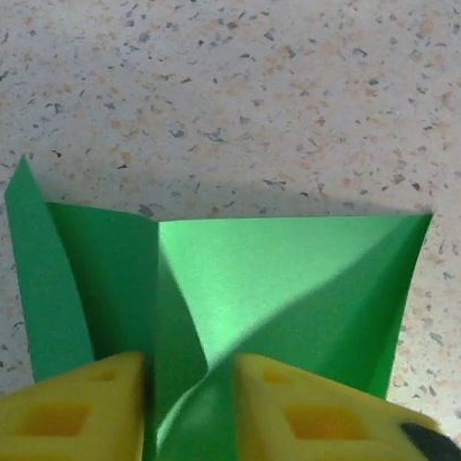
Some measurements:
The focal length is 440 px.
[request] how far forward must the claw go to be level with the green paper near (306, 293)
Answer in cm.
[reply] Around 2.4 cm to go.
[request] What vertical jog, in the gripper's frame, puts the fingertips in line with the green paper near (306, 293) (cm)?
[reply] Looks like 0.4 cm up.
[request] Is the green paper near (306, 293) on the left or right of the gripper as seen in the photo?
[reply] It's right for the green paper near (306, 293).
